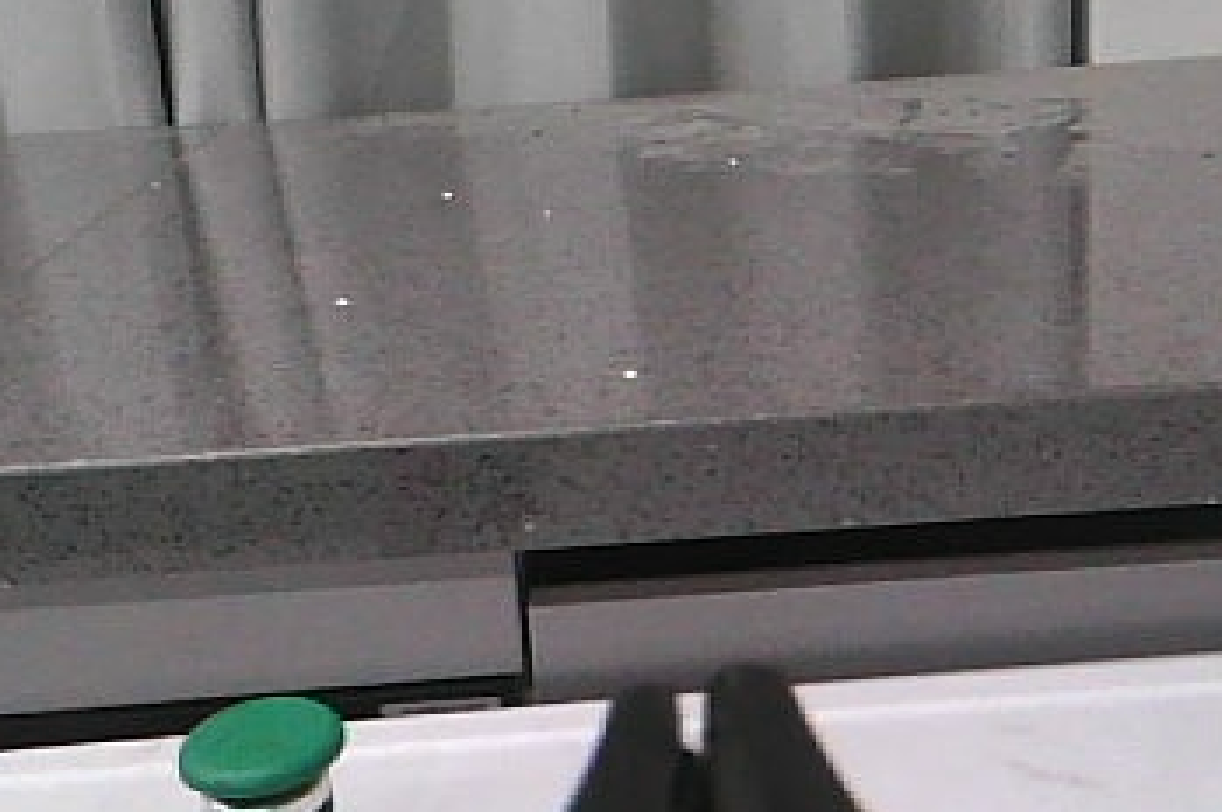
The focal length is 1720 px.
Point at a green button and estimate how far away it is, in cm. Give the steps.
Position in the image: (267, 747)
Opposite edges: (181, 765), (339, 733)
Apparent size = sqrt((339 - 181)^2 + (765 - 733)^2) = 161 px
True size ≈ 3.6 cm
Distance from the camera = focal length * true size / apparent size = 1720 * 3.6 / 161 = 38.5 cm
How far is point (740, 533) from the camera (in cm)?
57.0
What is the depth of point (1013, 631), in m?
0.568
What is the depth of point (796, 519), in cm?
53.6
